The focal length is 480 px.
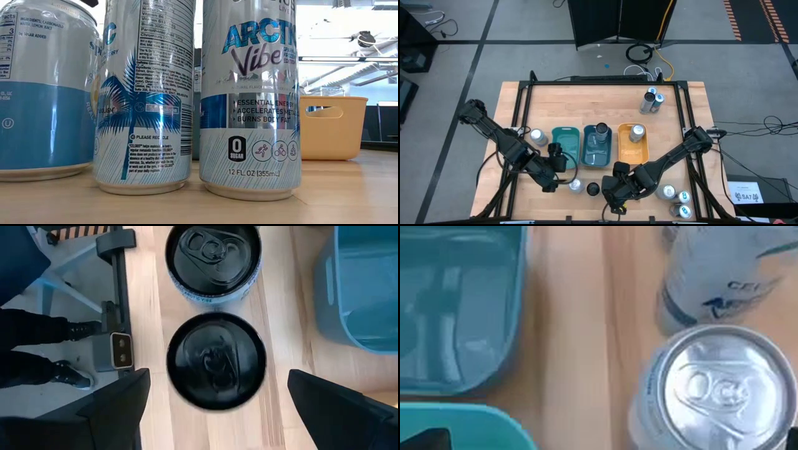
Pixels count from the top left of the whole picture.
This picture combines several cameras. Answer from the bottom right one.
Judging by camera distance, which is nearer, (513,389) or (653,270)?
(513,389)

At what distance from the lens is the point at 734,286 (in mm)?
222

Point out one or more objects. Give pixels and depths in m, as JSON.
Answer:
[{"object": "silver-topped can", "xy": [719, 395], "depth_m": 0.181}]

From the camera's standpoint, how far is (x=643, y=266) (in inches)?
13.09

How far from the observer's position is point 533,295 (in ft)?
1.063

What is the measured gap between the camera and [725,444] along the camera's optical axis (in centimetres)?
17.3

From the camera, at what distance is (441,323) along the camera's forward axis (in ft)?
1.031

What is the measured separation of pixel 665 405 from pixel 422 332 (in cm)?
19.6

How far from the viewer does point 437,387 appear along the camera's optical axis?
0.982 ft

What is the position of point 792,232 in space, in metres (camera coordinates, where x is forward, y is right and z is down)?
(0.176, 0.070, -0.038)

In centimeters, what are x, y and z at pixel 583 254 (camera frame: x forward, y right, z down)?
(33.4, -1.1, -5.7)

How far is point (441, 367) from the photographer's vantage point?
0.998 feet

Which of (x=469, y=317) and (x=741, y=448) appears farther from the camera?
(x=469, y=317)

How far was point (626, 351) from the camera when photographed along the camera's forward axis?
313mm

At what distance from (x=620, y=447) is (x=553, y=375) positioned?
0.207 ft

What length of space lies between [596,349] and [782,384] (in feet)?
0.487

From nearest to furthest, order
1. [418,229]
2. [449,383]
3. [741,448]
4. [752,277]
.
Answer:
[741,448], [752,277], [449,383], [418,229]
